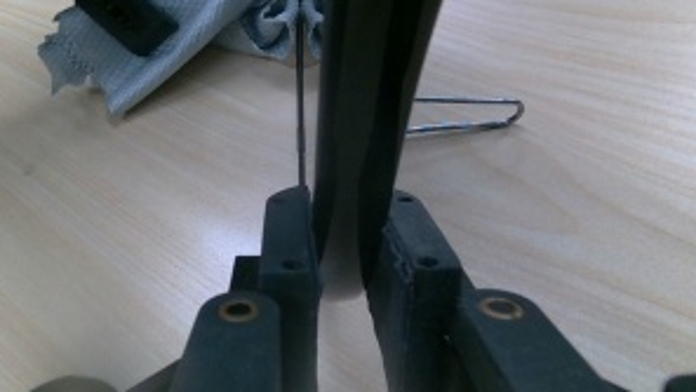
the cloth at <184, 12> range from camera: 22.4 cm
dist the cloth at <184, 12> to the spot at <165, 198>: 8.7 cm
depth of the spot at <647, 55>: 22.1 cm
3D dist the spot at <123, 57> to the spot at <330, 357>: 16.3 cm
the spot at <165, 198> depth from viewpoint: 19.9 cm
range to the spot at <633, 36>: 22.7 cm
